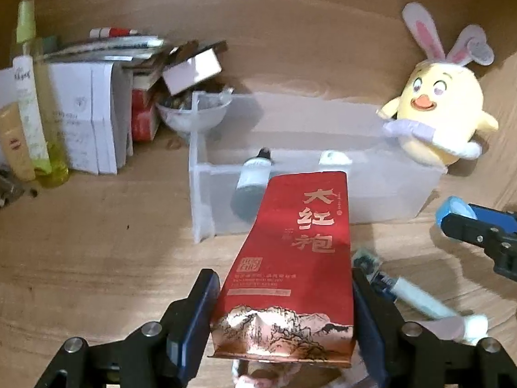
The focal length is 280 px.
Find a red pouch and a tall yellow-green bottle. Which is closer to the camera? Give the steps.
Red pouch: at (283, 305), depth ~ 9.8 cm
Tall yellow-green bottle: at (50, 178), depth ~ 24.1 cm
Compare the depths: 9.8 < 24.1
Closer: red pouch
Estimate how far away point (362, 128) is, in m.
0.388
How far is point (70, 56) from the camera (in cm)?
21.3
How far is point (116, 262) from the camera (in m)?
0.201
